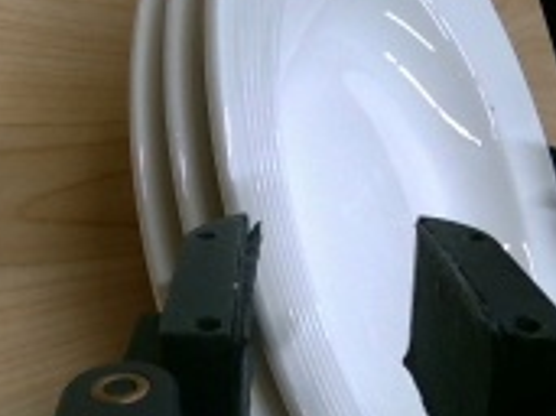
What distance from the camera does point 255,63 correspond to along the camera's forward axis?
124 mm

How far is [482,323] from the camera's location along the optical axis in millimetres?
77

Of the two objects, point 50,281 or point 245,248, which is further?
point 50,281

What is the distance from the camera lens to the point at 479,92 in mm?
249

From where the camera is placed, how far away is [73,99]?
162 millimetres

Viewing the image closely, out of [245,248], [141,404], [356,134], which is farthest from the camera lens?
[356,134]

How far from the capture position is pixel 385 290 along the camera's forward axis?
210mm

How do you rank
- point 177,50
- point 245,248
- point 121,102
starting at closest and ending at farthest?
point 245,248
point 177,50
point 121,102

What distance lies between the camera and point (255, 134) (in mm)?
114

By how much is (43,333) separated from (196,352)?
0.08 metres

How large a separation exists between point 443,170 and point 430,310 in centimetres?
16.0

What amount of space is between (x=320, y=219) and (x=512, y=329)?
120mm

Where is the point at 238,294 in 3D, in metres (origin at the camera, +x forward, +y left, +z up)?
(0.084, 0.005, -0.010)

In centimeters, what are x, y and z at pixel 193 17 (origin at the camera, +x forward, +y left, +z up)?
(12.7, 1.5, 3.4)

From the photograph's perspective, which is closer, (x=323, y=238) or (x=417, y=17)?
(x=323, y=238)

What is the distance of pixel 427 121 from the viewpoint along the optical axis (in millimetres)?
242

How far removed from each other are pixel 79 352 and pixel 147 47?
64mm

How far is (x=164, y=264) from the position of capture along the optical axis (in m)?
0.10

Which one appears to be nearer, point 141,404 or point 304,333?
point 141,404

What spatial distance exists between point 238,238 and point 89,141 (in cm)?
8.2

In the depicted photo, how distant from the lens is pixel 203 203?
0.11 meters

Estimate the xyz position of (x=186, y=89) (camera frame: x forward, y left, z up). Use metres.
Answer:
(0.122, 0.016, 0.020)

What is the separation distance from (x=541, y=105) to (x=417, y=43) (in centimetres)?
35.1
